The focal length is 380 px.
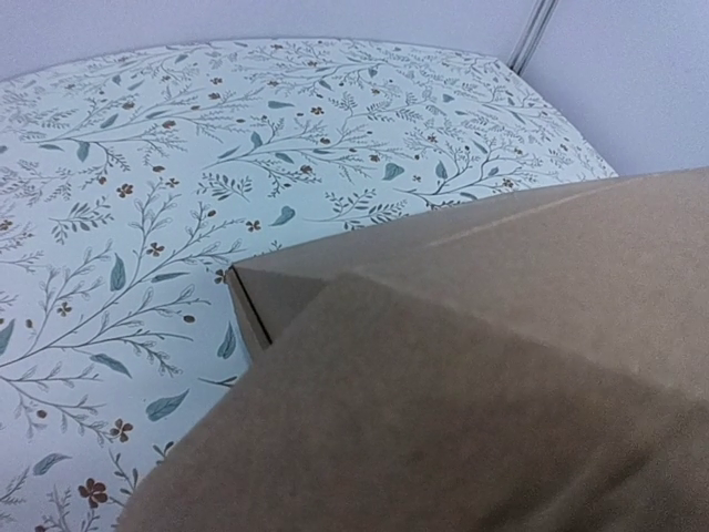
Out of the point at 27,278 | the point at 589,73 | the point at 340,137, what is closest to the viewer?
the point at 27,278

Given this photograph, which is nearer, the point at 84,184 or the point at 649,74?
the point at 84,184

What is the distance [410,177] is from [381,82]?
0.21 meters

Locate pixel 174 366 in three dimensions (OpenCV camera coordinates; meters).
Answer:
(-0.116, 0.070, 0.224)

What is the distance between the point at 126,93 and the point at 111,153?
0.404 ft

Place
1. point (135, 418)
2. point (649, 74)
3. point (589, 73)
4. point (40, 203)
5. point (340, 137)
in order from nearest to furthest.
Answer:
point (135, 418), point (40, 203), point (340, 137), point (649, 74), point (589, 73)

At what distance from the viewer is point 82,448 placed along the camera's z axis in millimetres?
175

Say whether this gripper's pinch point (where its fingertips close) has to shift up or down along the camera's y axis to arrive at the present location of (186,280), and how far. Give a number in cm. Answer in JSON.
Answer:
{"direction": "up", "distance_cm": 3.7}

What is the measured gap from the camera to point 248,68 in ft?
1.51

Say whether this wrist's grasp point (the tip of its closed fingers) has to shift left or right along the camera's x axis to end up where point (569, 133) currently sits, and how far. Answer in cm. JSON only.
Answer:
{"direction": "right", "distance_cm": 38.8}

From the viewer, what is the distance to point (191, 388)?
0.716ft

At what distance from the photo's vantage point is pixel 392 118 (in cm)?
44.8

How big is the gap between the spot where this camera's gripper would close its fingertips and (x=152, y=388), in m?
0.18

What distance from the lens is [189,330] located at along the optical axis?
241mm

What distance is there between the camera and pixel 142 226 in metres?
0.28

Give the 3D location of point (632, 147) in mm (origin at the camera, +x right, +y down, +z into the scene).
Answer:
(513, -205, 538)

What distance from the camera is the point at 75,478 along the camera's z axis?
6.42 inches

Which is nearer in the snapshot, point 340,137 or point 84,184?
point 84,184

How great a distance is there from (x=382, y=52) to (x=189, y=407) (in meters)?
0.60

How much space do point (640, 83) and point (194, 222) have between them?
734 millimetres

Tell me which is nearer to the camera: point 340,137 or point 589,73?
point 340,137

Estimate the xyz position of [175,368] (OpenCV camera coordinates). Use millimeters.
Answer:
(-115, 71, 223)

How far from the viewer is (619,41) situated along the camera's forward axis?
497 millimetres

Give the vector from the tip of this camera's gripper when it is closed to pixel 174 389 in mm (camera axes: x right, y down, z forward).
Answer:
(-114, 30, 122)

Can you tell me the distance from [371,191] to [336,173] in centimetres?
3.9

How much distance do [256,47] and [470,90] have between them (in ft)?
1.14

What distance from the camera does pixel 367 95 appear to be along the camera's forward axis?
469 millimetres
